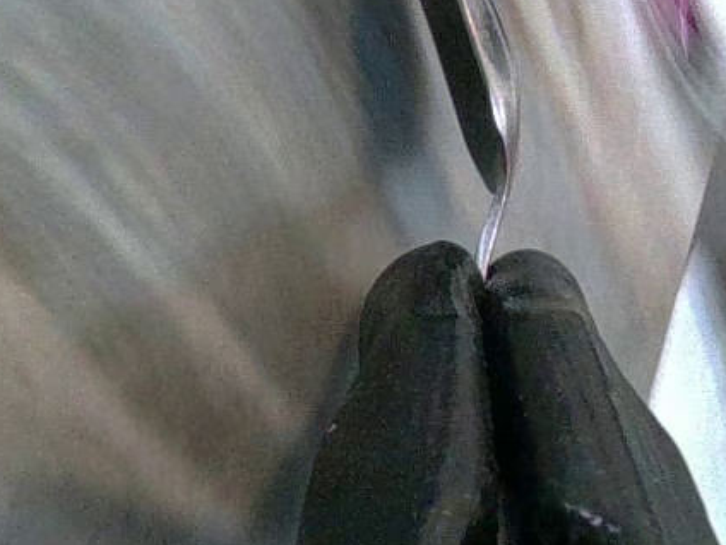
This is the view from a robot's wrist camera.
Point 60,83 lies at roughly 0.075 m from the camera.
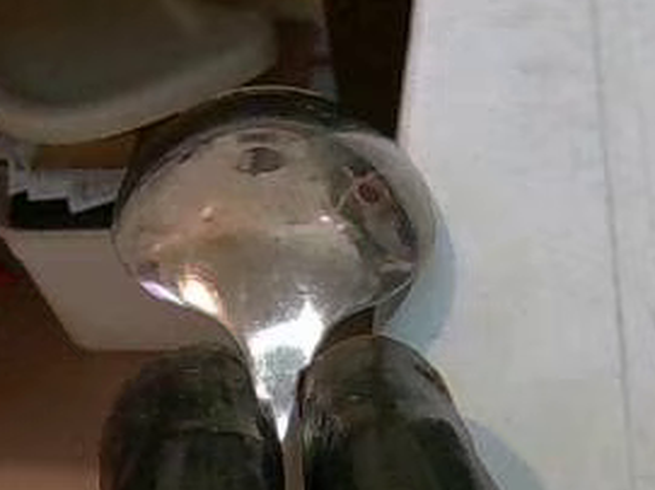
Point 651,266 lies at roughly 0.126 m from the camera.
